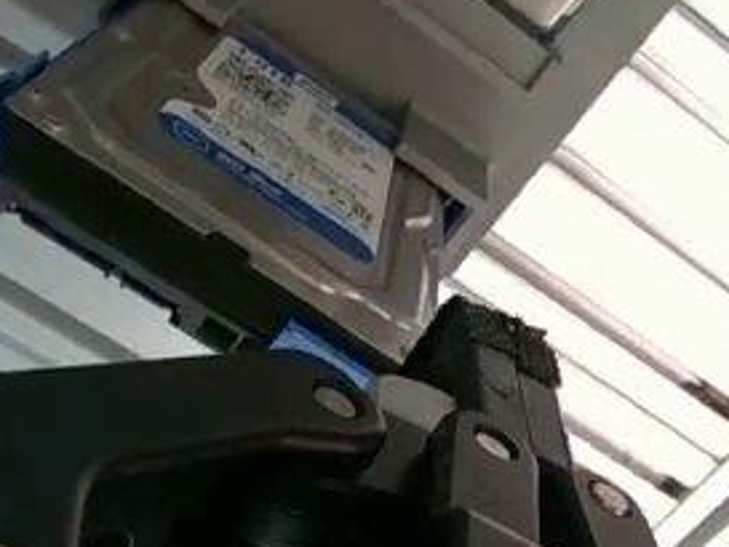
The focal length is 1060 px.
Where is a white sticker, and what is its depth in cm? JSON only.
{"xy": [273, 132], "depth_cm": 27.2}
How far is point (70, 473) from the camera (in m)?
0.09
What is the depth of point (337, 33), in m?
0.33
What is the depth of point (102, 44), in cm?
24.6
